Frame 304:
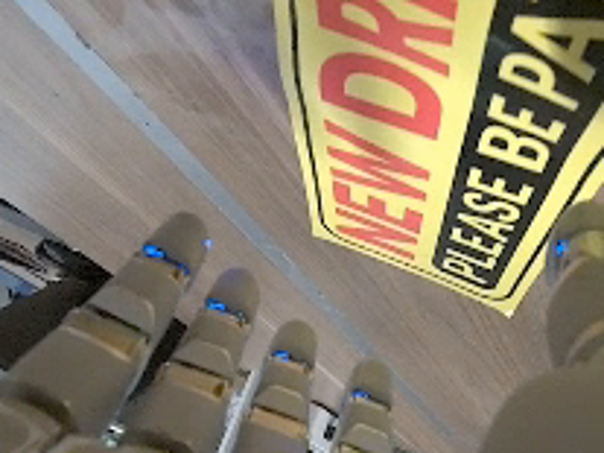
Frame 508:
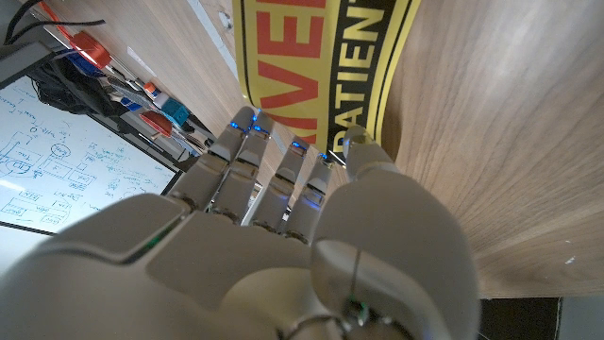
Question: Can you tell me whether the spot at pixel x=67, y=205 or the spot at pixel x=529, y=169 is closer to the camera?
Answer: The spot at pixel x=529, y=169

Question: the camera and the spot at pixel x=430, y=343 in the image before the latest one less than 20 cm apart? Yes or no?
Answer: No

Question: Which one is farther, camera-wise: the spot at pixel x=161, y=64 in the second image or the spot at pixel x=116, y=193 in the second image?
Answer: The spot at pixel x=116, y=193 in the second image

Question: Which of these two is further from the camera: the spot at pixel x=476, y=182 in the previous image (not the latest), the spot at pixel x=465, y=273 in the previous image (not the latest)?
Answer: The spot at pixel x=465, y=273 in the previous image (not the latest)

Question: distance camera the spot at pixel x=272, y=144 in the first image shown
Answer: ~26.0 cm

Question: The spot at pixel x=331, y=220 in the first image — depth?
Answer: ~29.1 cm

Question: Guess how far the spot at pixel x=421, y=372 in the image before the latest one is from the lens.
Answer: ~46.7 cm

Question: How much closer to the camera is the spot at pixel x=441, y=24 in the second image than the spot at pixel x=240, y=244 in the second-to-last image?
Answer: 26.4 cm

